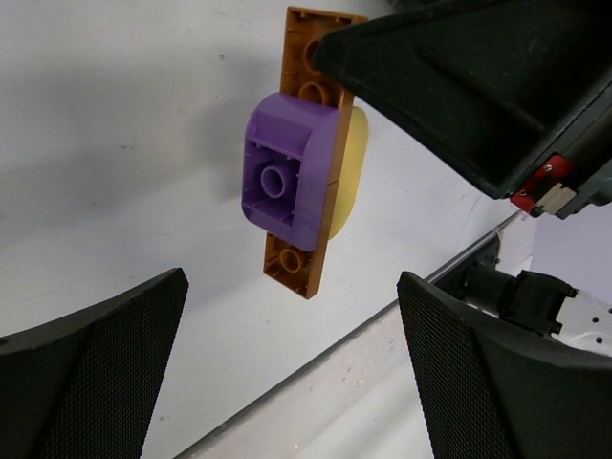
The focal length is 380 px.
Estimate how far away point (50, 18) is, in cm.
16.3
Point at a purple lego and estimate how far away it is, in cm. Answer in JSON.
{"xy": [290, 138], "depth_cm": 14.4}
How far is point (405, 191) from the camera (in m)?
0.396
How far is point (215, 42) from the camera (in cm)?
21.5
